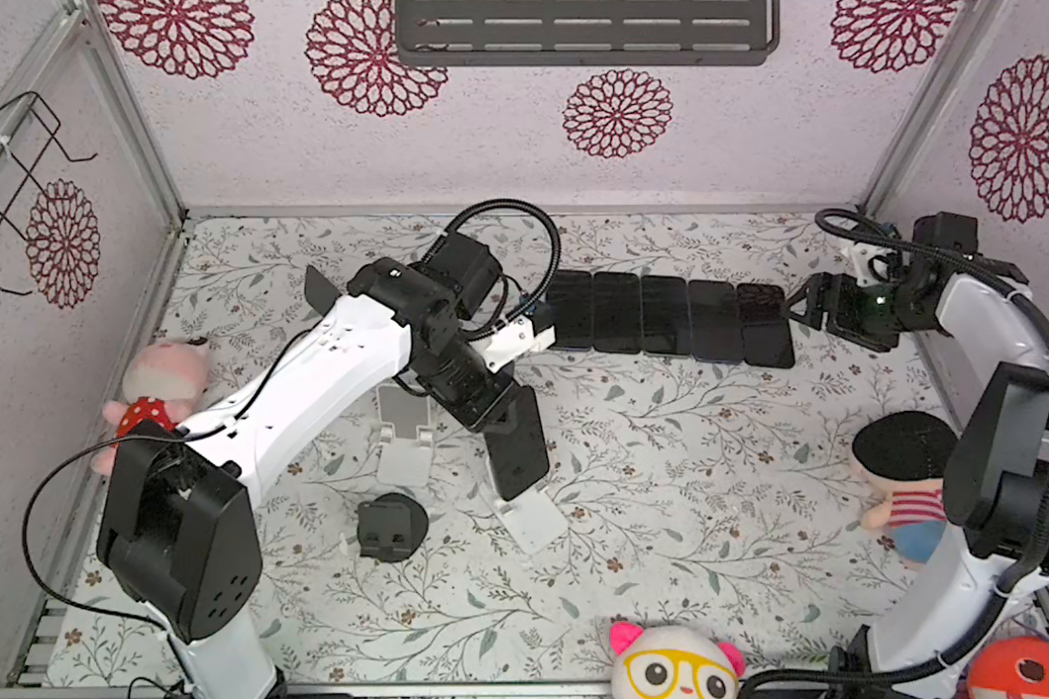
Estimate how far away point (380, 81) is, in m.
1.10
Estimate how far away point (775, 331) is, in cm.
108.3
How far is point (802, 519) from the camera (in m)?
0.91
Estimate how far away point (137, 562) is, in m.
0.48
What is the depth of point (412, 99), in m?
1.12
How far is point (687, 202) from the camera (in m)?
1.27
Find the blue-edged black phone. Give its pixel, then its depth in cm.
(715, 318), 110.4 cm
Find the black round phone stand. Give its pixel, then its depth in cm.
(394, 528), 85.1 cm
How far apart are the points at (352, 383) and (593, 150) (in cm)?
77.3
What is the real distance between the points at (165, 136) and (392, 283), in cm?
74.4
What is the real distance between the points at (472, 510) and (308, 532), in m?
0.20
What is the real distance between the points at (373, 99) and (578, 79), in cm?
31.1
